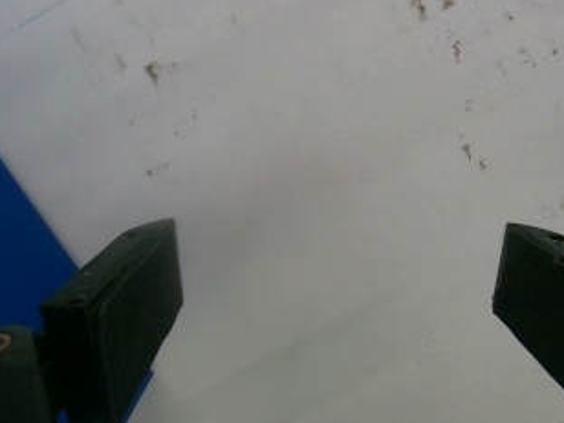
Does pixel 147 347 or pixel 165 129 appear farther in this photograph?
pixel 165 129

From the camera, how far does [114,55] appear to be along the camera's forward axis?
0.559 ft

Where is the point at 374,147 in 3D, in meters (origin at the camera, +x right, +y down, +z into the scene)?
(0.042, -0.029, 0.180)

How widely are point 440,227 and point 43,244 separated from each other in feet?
0.58

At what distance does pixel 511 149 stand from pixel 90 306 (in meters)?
0.19

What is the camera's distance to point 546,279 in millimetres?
78

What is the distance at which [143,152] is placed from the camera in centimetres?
17.7

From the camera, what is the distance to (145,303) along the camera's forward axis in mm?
81

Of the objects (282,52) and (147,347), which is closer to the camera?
(147,347)

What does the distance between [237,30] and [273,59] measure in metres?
0.02

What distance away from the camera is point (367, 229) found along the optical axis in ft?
0.61

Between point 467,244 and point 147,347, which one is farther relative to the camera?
point 467,244

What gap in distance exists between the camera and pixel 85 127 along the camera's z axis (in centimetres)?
17.5

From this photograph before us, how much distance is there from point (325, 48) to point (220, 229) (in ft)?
0.30

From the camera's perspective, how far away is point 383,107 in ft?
0.58

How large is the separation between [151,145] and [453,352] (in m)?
0.18

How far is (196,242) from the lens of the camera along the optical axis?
18.4 centimetres

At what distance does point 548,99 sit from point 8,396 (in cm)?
21.6

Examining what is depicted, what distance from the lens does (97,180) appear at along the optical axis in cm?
17.9

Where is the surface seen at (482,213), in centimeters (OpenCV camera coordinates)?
(9.6, 0.1, 18.6)

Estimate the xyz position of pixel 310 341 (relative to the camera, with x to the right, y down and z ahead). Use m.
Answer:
(0.014, 0.064, 0.194)
